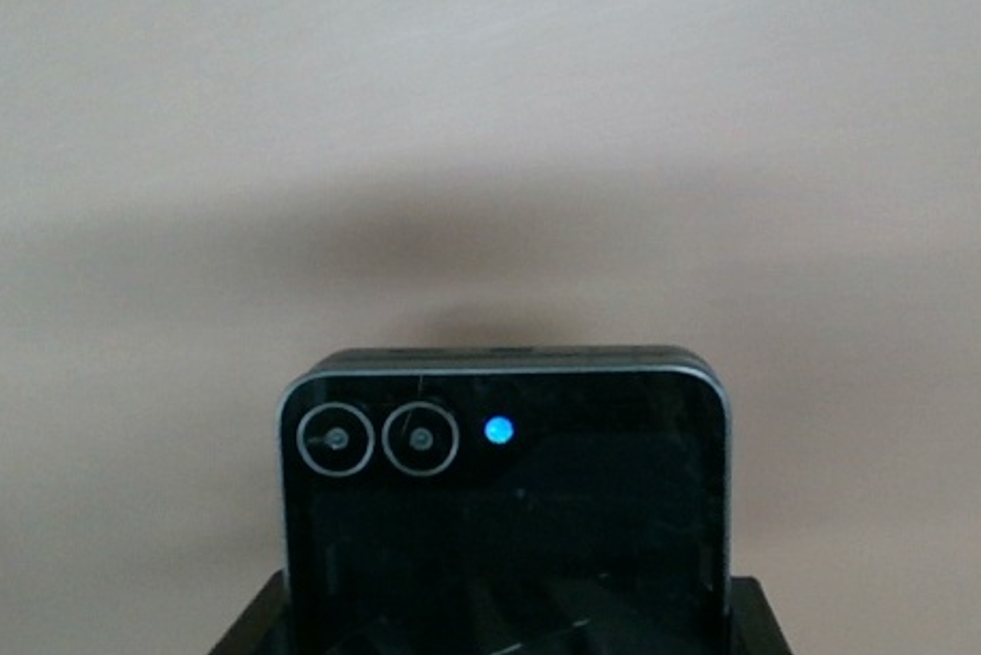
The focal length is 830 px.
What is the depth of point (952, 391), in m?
0.250
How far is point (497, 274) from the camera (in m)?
0.229
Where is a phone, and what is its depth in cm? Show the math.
Location: (506, 513)
Opposite edges: (286, 571), (728, 571)
Size in the image = 728 − 286 = 442 px
True size ≈ 7.4 cm
Depth = focal length × true size ÷ size in the image = 830 × 7.4 ÷ 442 = 13.9 cm
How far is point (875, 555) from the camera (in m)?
0.260
